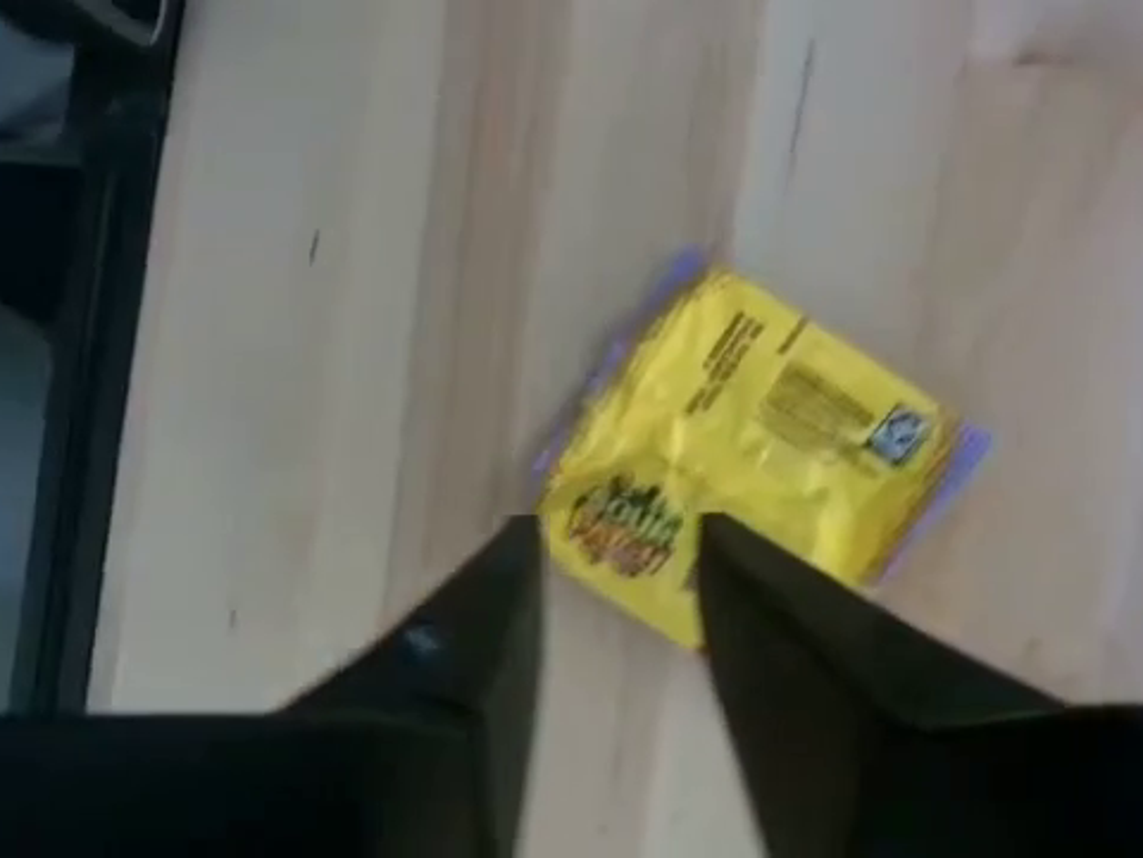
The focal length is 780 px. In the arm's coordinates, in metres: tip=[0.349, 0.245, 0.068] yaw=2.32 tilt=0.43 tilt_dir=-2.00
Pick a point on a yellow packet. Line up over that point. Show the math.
Yellow packet: at (760, 465)
Where the gripper would land: (661, 521)
Error right in the image ≈ 0.021 m
Error up in the image ≈ 0.012 m
Image right, in the arm's axes = (cos(yaw), sin(yaw)) = (cos(2.32), sin(2.32)) = (-0.681, 0.732)
Image up, in the arm's axes = (-sin(yaw), cos(yaw)) = (-0.732, -0.681)
Move = error right × image right + error up × image up = 0.021 × (-0.681, 0.732) + 0.012 × (-0.732, -0.681) = (-0.023, 0.007) m
Goal = tip + move = (0.349, 0.245) + (-0.023, 0.007) = (0.326, 0.252) m
Length of the move = √((-0.023)² + 0.007²) = 0.024 m
Already lined up (within 0.02 m)? 0.024 ≥ 0.02, so no
